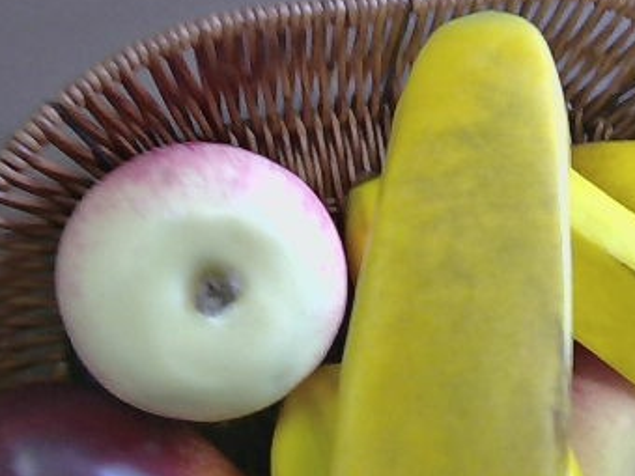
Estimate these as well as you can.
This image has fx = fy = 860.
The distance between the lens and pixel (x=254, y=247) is 225mm.
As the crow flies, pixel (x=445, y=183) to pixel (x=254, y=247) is 100mm.
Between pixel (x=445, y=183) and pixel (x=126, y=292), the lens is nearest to pixel (x=445, y=183).
